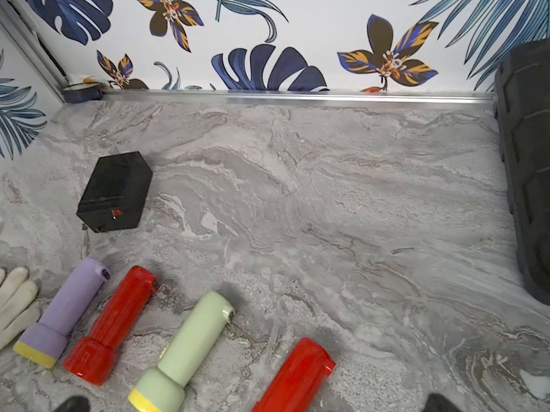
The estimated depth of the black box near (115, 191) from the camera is 18 in.
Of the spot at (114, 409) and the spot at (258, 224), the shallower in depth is the spot at (114, 409).
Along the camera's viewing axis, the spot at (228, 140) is 21 in out.
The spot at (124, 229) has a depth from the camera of 18 in.
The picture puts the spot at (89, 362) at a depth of 13 in.
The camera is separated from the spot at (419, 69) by 20 in.
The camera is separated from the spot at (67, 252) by 18 in.
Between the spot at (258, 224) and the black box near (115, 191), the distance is 8 in.
